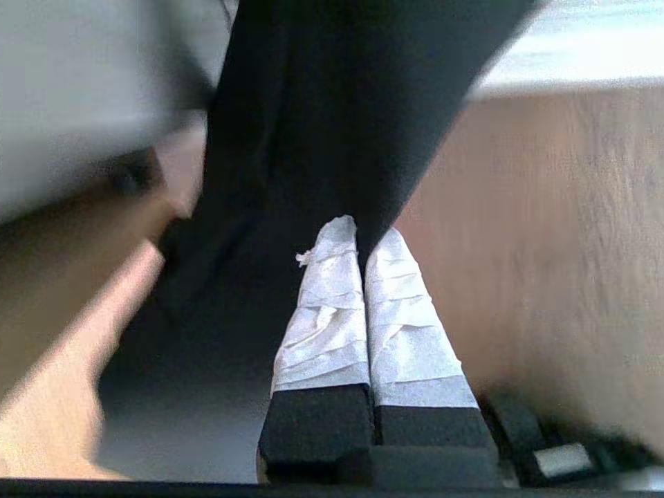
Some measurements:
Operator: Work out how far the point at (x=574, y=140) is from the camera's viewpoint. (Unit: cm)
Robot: ~69.3 centimeters
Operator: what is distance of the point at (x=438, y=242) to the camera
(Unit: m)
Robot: ~0.709 meters
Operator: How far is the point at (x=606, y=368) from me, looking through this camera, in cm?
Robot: ~81.6 centimeters
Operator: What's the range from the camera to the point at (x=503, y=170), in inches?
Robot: ~27.2 inches
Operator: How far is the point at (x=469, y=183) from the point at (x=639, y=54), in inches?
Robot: ~10.3 inches
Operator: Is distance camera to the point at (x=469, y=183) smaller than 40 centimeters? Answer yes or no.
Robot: no
